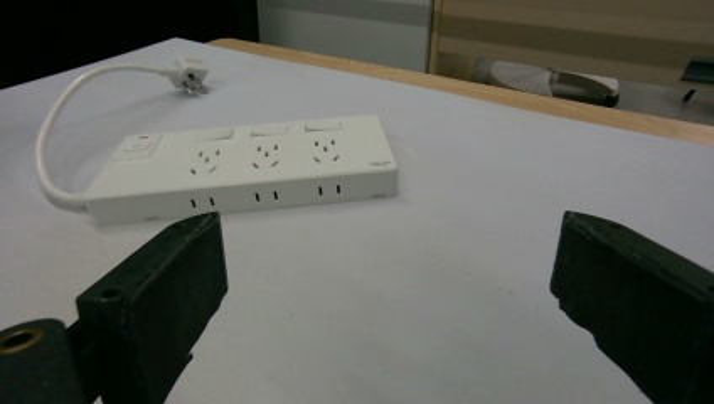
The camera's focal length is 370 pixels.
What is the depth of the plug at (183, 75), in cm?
39.7
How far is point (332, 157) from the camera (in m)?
0.266
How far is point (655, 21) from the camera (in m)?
1.096
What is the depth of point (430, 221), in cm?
24.4
